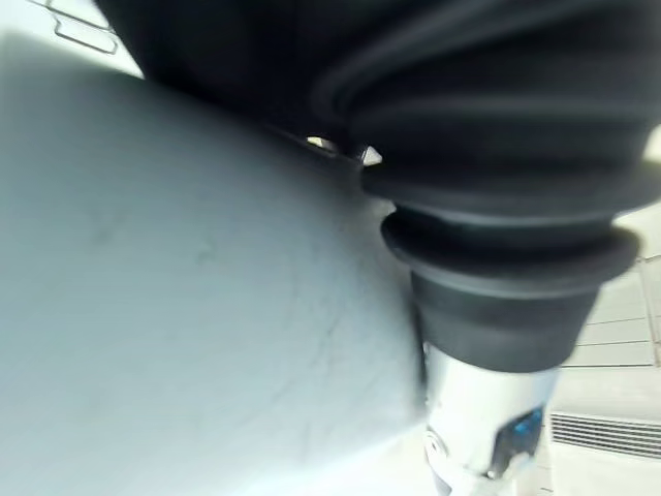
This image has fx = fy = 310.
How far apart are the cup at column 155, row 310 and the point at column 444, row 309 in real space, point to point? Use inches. Estimated: 2.2 in.
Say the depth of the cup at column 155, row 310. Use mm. That's 52 mm.
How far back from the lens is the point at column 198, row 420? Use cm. Looks like 5.5 cm.
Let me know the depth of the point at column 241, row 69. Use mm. Around 64 mm.
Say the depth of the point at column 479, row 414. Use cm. Depth: 7.4 cm.
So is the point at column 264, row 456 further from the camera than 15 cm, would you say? no
